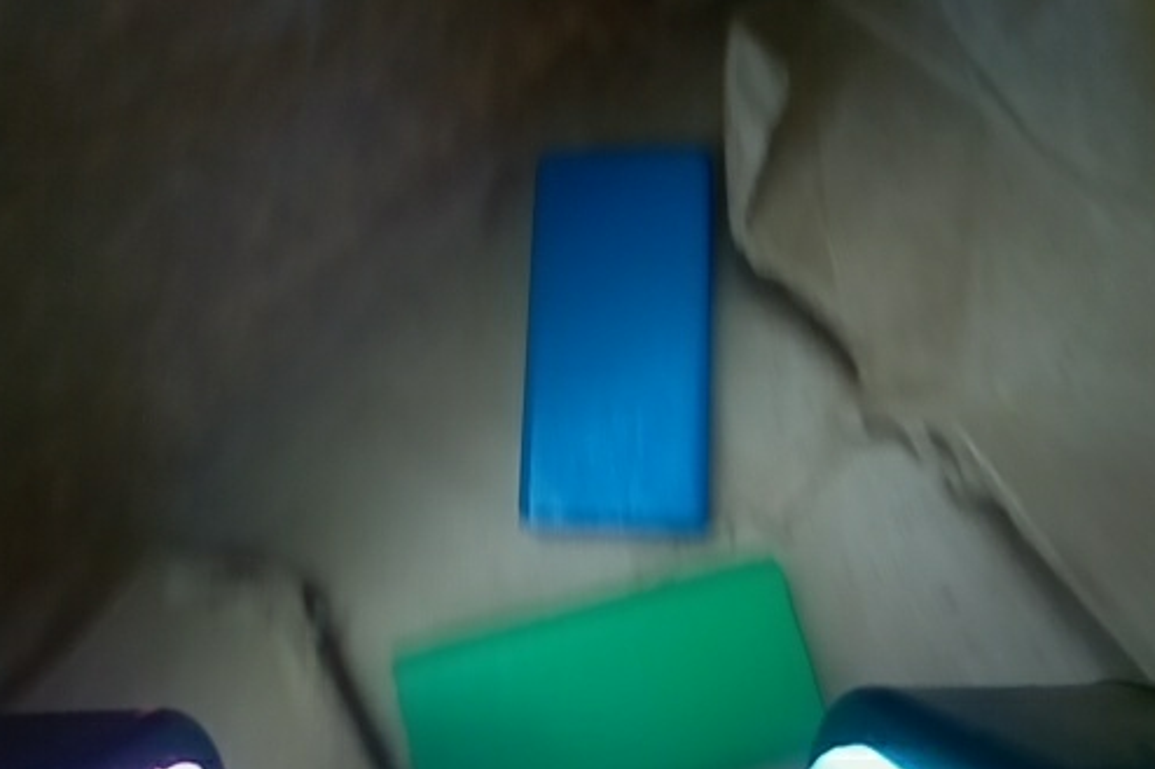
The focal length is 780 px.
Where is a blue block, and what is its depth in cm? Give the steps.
Pixel: (616, 431)
Endpoints: (615, 529), (619, 150)
Size in the image = sqrt((619 - 615)^2 + (529 - 150)^2) = 379 px
Actual size: about 6.3 cm
Depth = focal length * actual size / size in the image = 780 * 6.3 / 379 = 13.0 cm
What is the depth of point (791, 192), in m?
0.131
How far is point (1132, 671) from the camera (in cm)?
10.6
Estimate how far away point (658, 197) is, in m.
0.124
